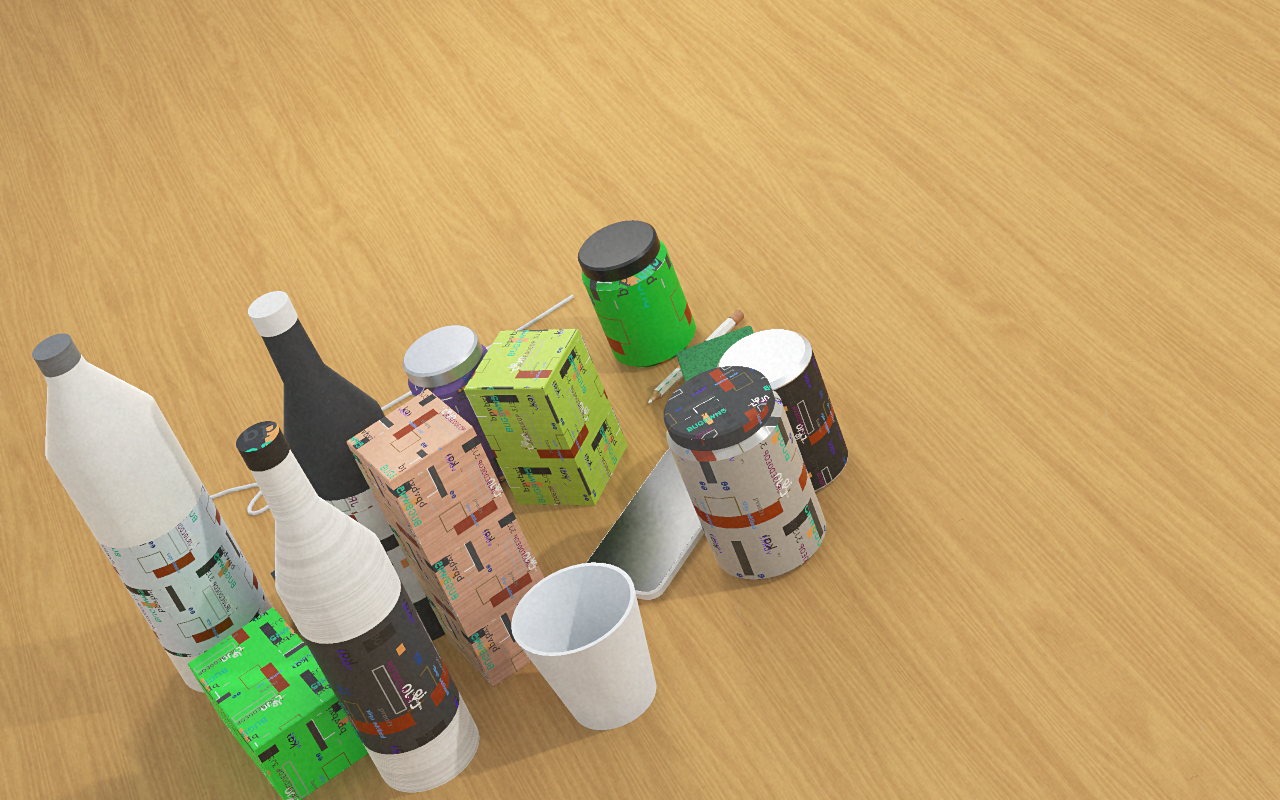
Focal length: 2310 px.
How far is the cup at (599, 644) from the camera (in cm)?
160.6
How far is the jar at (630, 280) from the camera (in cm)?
191.7
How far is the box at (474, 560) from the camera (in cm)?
173.7
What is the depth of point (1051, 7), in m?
2.182
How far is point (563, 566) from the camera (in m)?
1.767
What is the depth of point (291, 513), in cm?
149.9
